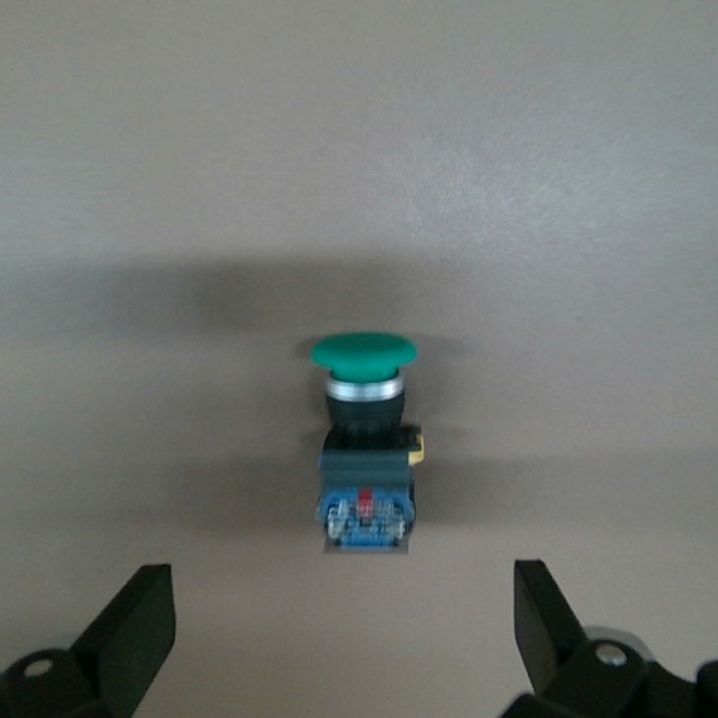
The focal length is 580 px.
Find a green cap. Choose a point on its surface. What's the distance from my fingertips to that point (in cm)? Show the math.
Where the fingertips would meet: at (344, 572), depth ≈ 16.4 cm
Green cap: at (367, 358), depth ≈ 20.1 cm
Forward = object depth − fingertip depth = 20.1 − 16.4 = 3.7 cm
Right of the fingertips ≈ 0.6 cm
Down from the fingertips ≈ -6.1 cm
Distance = √(forward² + right² + down²) = √(3.7² + 0.6² + (-6.1)²) = 7.2 cm
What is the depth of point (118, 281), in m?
0.222
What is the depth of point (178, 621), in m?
0.250
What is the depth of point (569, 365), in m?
0.220
